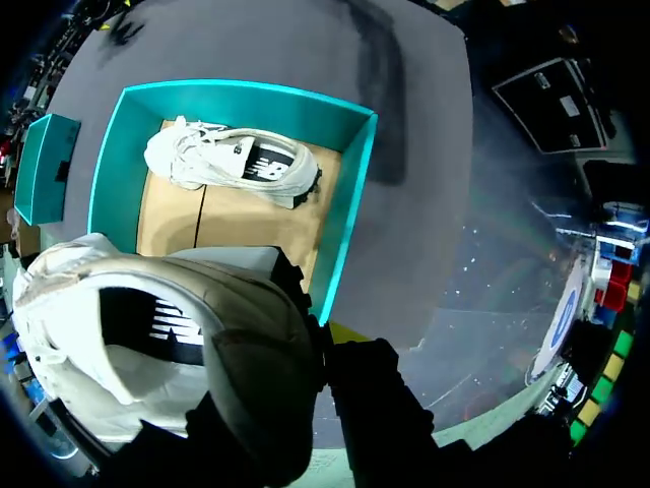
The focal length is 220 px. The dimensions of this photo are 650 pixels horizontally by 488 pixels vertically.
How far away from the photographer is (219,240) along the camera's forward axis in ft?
1.101

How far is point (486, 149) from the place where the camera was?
3.705ft

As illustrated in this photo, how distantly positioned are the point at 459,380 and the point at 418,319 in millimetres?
1861

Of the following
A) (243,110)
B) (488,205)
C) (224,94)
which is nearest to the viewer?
(224,94)

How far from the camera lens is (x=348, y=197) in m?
0.230

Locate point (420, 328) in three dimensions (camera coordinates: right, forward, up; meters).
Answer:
(0.229, 0.412, -0.189)

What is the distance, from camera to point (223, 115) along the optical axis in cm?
26.3

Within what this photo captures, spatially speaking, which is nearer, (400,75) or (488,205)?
(400,75)

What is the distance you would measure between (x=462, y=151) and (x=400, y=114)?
0.167 m

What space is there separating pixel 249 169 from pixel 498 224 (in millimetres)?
1740

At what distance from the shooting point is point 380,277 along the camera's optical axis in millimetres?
380

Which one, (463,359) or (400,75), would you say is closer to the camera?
(400,75)

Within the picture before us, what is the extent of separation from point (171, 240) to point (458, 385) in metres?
2.384

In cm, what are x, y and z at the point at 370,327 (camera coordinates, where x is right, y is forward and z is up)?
(10.4, 39.5, -16.7)

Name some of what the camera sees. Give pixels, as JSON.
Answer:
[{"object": "lifted shoe", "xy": [153, 337]}]

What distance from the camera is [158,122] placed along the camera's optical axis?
27.6cm

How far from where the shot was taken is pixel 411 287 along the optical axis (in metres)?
0.391

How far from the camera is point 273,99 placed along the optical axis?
0.206 meters
